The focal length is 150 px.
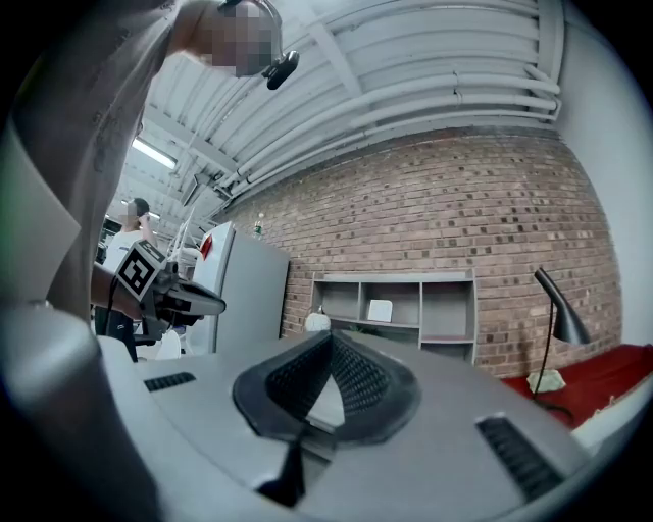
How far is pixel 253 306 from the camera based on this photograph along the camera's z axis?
0.924 metres

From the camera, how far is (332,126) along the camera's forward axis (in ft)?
4.230

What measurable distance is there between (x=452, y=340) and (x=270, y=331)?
3.706ft

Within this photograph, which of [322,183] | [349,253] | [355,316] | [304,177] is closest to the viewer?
[355,316]

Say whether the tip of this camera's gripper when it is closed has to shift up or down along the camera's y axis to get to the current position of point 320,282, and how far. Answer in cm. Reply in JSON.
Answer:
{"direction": "down", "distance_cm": 13.0}

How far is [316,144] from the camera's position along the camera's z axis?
4.241 feet

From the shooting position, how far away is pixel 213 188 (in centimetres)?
208.6

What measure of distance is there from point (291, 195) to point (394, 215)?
1171mm

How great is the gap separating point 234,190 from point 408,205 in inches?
93.58

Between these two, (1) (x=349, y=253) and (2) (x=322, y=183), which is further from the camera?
(2) (x=322, y=183)

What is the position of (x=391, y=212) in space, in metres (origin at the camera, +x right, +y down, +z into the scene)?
(0.410, -0.298, 0.996)

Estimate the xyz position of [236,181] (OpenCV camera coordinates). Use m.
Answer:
(-1.479, -1.145, 2.013)

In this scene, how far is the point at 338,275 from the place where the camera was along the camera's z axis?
1066 millimetres

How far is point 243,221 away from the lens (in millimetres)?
2087

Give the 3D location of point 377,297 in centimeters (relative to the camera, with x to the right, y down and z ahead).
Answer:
(27.2, 24.9, 88.2)

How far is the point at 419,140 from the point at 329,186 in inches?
36.22

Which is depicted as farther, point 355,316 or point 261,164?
point 261,164

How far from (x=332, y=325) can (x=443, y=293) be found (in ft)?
2.290

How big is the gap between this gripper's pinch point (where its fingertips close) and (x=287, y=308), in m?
1.227

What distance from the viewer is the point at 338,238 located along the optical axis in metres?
1.153

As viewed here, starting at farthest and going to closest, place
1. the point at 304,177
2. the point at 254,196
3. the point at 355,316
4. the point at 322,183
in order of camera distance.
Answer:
the point at 254,196 → the point at 304,177 → the point at 322,183 → the point at 355,316

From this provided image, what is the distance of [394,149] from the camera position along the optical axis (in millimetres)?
1125

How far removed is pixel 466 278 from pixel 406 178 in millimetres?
806

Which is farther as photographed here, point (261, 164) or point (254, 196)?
point (254, 196)

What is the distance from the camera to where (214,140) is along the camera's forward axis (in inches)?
60.21

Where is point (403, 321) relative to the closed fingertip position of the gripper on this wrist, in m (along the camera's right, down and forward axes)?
(0.406, 0.314, 0.661)

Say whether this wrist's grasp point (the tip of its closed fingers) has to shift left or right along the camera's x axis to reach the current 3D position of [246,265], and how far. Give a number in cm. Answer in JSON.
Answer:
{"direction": "left", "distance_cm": 53.9}
